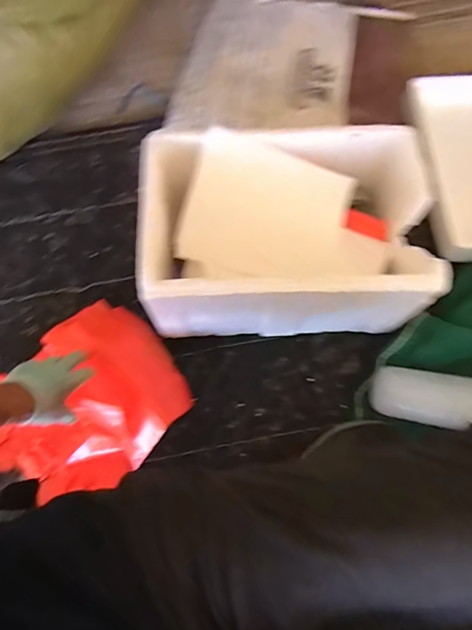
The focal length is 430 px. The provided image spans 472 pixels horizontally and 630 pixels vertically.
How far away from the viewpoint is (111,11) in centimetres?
84.6

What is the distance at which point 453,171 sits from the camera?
36.88 inches

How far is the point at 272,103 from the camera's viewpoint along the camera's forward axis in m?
0.978

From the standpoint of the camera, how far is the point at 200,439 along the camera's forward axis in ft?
2.654

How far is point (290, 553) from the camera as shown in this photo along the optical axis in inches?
13.09

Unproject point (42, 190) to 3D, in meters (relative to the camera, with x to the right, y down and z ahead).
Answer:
(-0.463, -0.298, 1.021)

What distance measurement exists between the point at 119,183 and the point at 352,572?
910 mm

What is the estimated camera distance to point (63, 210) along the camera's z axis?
992mm

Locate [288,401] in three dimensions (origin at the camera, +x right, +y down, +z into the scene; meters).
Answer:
(0.103, 0.168, 0.832)

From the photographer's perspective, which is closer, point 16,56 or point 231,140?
point 231,140

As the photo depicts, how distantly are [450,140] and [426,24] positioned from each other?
37.5 cm

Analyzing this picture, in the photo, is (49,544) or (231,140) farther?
(231,140)

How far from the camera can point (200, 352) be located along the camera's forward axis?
845 mm

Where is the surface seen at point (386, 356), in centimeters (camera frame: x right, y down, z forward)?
(28.4, 7.9, 80.6)

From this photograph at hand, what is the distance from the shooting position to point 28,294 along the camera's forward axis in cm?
92.0

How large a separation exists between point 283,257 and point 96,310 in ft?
1.273

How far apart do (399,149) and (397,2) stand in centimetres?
63.7

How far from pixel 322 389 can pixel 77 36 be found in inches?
33.18

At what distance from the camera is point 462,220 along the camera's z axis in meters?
0.910

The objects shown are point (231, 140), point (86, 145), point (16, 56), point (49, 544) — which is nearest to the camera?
point (49, 544)

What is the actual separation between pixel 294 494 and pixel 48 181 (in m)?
0.966

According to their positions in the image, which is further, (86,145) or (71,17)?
(86,145)

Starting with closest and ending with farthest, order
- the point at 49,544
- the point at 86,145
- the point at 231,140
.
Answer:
the point at 49,544, the point at 231,140, the point at 86,145
